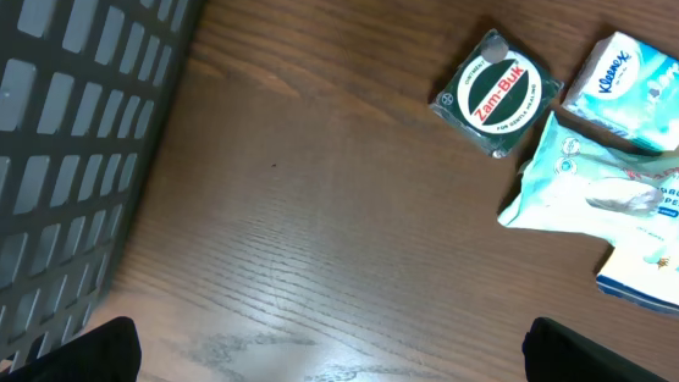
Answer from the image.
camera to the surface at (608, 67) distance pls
10.4 inches
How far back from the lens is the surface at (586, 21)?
11.4 inches
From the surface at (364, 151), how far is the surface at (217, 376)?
8.5 inches
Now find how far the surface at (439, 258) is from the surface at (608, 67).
6.7 inches
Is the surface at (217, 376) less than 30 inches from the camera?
yes
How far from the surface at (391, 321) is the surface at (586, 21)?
10.3 inches
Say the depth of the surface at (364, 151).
11.8 inches
